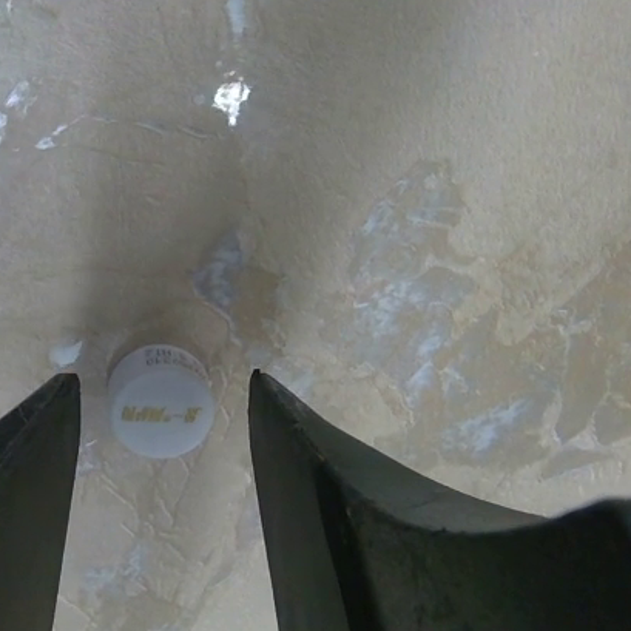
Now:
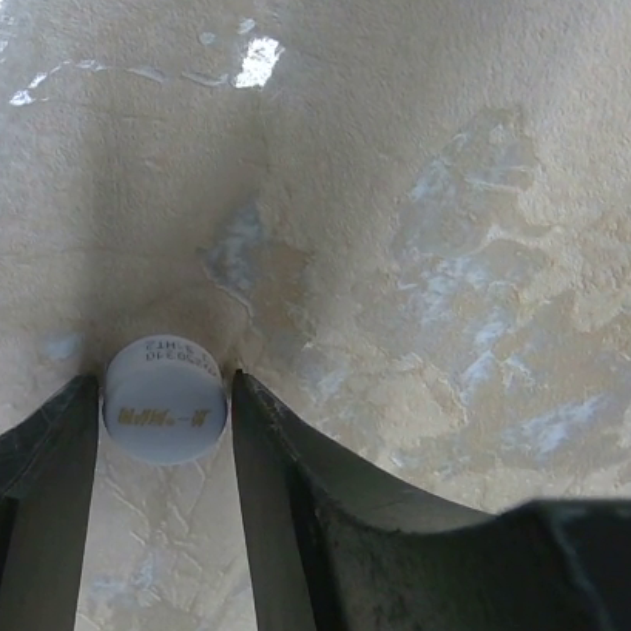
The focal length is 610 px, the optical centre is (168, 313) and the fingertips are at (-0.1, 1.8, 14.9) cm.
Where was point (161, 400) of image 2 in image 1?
[159, 399]
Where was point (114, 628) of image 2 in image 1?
[103, 618]
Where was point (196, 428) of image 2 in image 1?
[188, 424]
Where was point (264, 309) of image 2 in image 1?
[242, 323]
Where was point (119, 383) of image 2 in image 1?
[122, 385]
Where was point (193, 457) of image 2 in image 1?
[180, 453]
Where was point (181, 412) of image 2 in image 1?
[176, 410]
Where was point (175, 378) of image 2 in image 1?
[171, 380]
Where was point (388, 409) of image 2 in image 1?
[346, 412]
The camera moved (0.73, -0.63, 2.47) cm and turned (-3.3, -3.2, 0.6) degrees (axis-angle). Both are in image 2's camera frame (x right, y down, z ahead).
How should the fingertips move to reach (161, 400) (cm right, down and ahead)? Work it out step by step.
Match in image 1: (159, 399)
Lens distortion: small
With the camera's turn undone = (159, 399) rotated by (3.3, 3.2, -0.6) degrees = (194, 363)
Shift in y = 363 - 400 = -37 px
Pixels from centre = 363 - 313 = 50 px
Depth = (focal length × move down - pixels from centre × move ahead) / shift = (610 × (-0.63) - 50 × 2.47) / (-37) = (-384.3 - 123.5) / (-37) = -507.8 / (-37) = 13.7 cm
Right of the camera = (x - centre x) × depth / focal length = (161 - 168) × 13.7 / 610 = -0.2 cm
Down from the camera = (y - centre y) × depth / focal length = (400 - 313) × 13.7 / 610 = 2.0 cm
Offset = (right, down, depth) - fingertips = (-0.2, 2.0, 13.7) - (-0.1, 1.8, 14.9) = (-0.1, 0.2, -1.2) cm
Between the fingers? yes
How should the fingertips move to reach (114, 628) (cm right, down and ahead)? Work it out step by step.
Match in image 1: (103, 618)
Lens distortion: small
With the camera's turn undone = (103, 618) rotated by (3.3, 3.2, -0.6) degrees = (141, 575)
Shift in y = 575 - 628 = -53 px
Pixels from centre = 575 - 313 = 262 px
Depth = (focal length × move down - pixels from centre × move ahead) / shift = (610 × (-0.63) - 262 × 2.47) / (-53) = (-384.3 - 647.14) / (-53) = -1031.44 / (-53) = 19.5 cm
Right of the camera = (x - centre x) × depth / focal length = (114 - 168) × 19.5 / 610 = -1.7 cm
Down from the camera = (y - centre y) × depth / focal length = (628 - 313) × 19.5 / 610 = 10.1 cm
Offset = (right, down, depth) - fingertips = (-1.7, 10.1, 19.5) - (-0.1, 1.8, 14.9) = (-1.6, 8.3, 4.6) cm
Between the fingers? no
